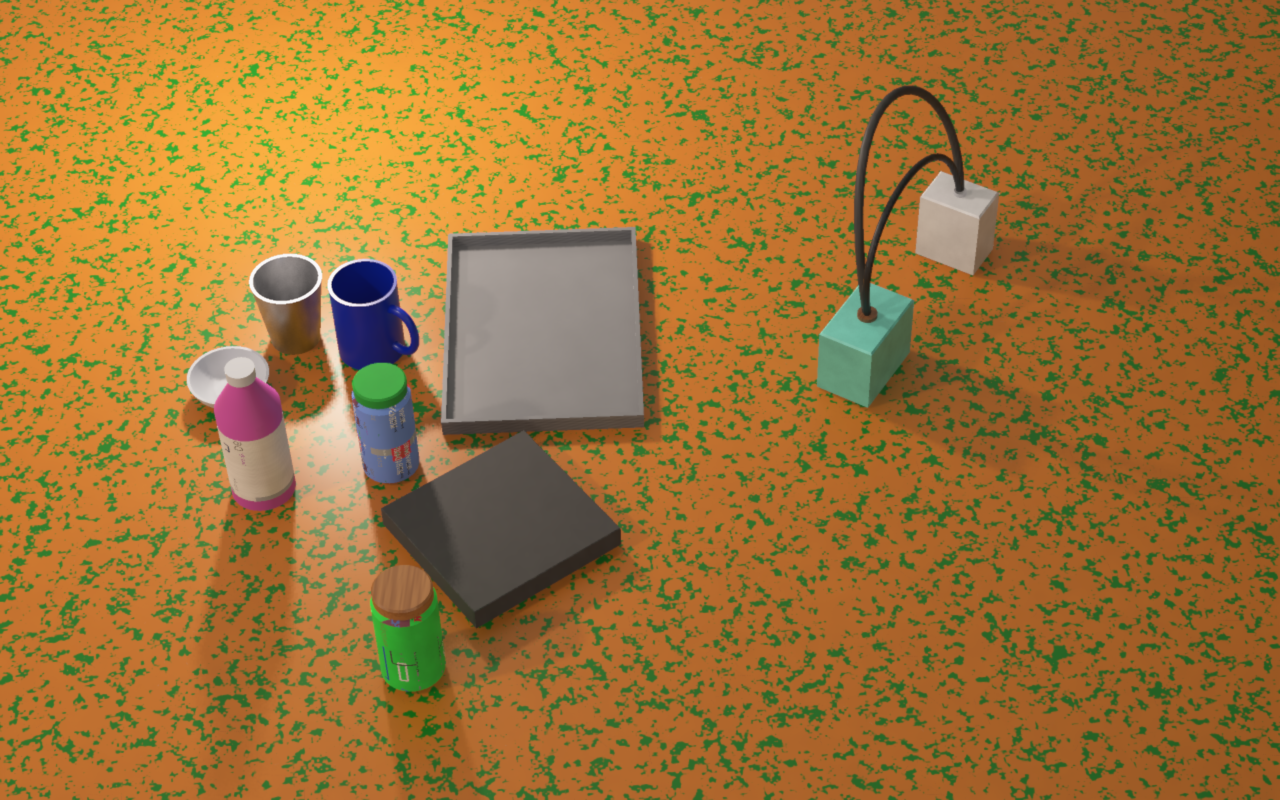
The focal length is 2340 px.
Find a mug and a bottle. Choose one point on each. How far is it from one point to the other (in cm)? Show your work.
Mug: pixel (369, 314), depth ≈ 253.1 cm
Bottle: pixel (254, 439), depth ≈ 237.6 cm
Gap across the image ≈ 16.5 cm
Depth gap = 253.1 - 237.6 = 15.5 cm
Distance = √(gap across the image² + depth gap²) = √(16.5² + 15.5²) = 22.6 cm
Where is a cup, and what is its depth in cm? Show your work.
Location: (289, 301)
Edges: (286, 254), (286, 353)
Size in pixels = 353 - 254 = 99 px
Physical size ≈ 11.0 cm
Depth = focal length × physical size / size in pixels = 2340 × 11.0 / 99 = 260.0 cm
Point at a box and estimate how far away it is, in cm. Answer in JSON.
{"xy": [500, 528], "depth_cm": 239.4}
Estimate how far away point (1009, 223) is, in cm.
273.9
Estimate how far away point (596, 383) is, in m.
2.568
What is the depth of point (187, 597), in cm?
237.4
